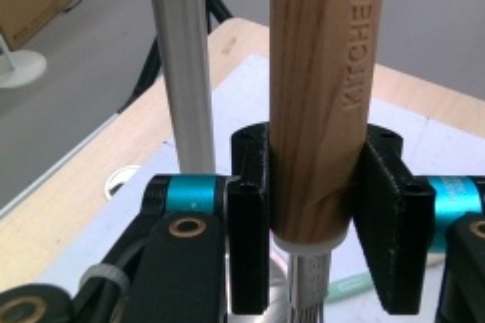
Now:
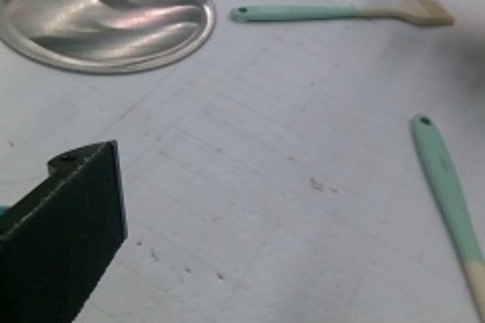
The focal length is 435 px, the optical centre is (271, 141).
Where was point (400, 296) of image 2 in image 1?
out of view
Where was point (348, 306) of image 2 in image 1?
out of view
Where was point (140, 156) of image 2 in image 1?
out of view
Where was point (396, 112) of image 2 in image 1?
out of view
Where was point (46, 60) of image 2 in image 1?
out of view
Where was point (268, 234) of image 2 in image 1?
out of view
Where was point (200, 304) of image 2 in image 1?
out of view
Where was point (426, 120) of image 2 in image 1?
out of view
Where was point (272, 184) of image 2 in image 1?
out of view
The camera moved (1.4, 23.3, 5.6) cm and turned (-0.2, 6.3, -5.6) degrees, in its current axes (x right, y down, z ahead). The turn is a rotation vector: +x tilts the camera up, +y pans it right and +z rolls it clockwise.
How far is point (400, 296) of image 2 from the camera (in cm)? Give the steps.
In image 1: out of view, so can't triangulate
Depth by eye ≈ 20.3 cm
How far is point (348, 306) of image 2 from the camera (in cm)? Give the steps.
In image 1: out of view, so can't triangulate
Depth by eye ≈ 19.5 cm
